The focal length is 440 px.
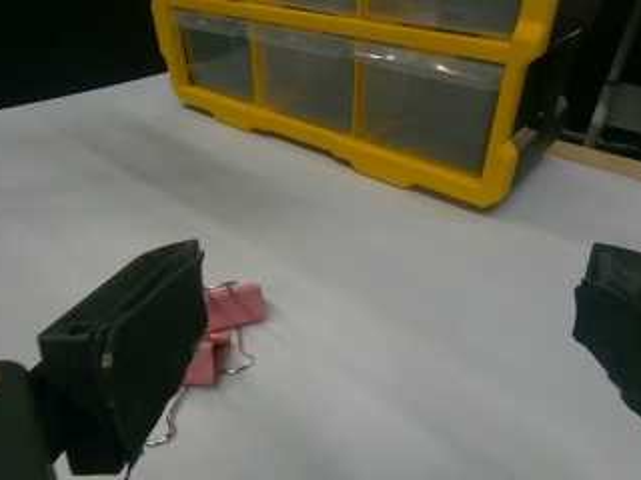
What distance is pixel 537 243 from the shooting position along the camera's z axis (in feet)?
0.952

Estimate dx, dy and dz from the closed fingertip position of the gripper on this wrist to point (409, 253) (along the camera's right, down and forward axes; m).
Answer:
(0.044, 0.002, 0.175)

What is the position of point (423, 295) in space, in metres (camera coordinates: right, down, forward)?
(0.061, 0.032, 0.253)

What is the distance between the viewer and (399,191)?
0.351m

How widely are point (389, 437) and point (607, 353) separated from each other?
12.8cm

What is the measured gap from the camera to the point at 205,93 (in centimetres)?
48.4

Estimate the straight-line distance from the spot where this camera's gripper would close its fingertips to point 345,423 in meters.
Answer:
0.108

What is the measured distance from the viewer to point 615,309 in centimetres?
7.2

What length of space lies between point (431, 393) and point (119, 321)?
16.7 cm

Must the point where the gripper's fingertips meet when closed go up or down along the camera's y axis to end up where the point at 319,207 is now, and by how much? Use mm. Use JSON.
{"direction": "up", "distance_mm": 32}

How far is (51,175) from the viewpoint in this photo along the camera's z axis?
38.7cm

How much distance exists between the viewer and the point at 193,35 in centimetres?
46.3

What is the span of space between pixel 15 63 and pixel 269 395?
2.459ft

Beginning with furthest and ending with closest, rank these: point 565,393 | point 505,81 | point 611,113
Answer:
point 611,113 > point 505,81 > point 565,393

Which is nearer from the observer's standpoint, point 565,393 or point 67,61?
point 565,393

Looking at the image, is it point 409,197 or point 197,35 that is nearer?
point 409,197

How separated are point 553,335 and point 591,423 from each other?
0.051 m

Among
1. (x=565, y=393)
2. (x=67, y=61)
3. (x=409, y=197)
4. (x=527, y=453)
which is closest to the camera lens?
(x=527, y=453)

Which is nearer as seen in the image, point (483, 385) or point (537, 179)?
point (483, 385)

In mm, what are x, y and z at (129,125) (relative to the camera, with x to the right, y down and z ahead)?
(-203, -123, 475)

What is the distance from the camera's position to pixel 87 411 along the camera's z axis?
66mm

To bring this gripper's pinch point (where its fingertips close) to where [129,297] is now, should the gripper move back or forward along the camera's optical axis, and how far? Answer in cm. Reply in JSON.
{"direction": "back", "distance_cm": 3.9}

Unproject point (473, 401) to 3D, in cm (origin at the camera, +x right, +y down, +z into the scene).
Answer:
(7.1, 7.4, 19.6)

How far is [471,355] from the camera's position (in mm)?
216

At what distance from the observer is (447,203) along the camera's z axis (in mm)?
334

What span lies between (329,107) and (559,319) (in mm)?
253

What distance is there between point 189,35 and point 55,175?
0.202 meters
